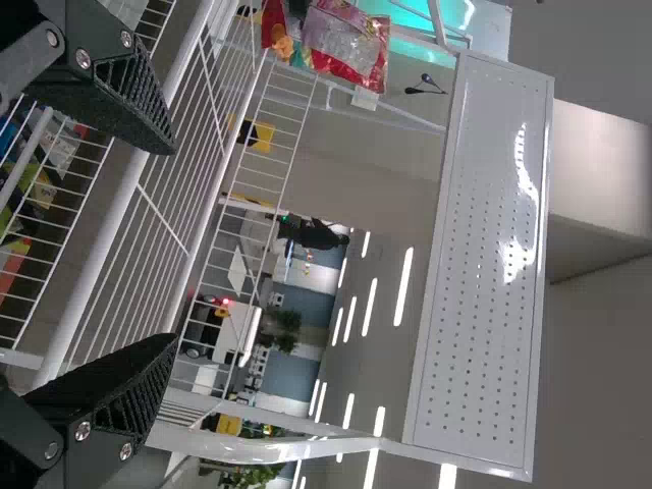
What's the distance to the spot at pixel (596, 166) from the camera position?
Answer: That's 1.95 m.
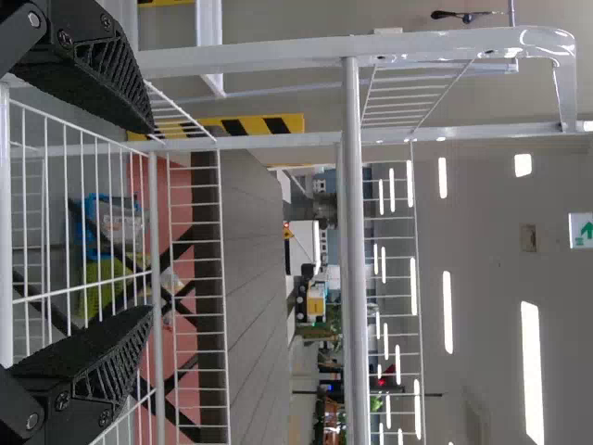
What's the distance to the spot at pixel (418, 28) from the camera position?
Answer: That's 1.49 m.
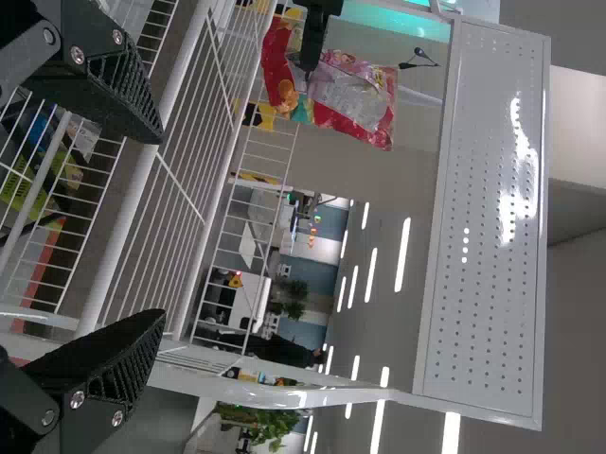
What's the distance to the spot at pixel (222, 169) from the camera position?
Answer: That's 0.59 m.
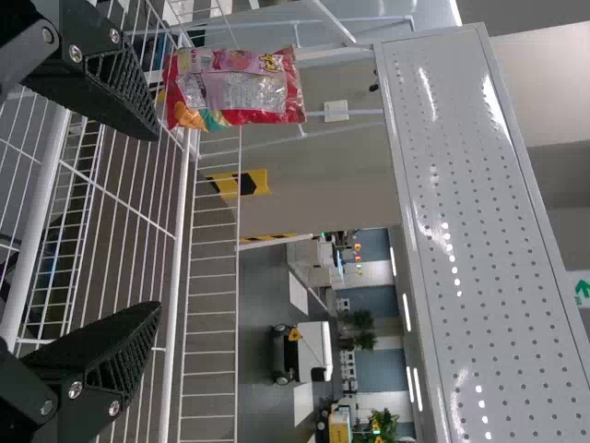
What's the distance to the spot at pixel (436, 94) from the camera position?
Answer: That's 0.59 m.
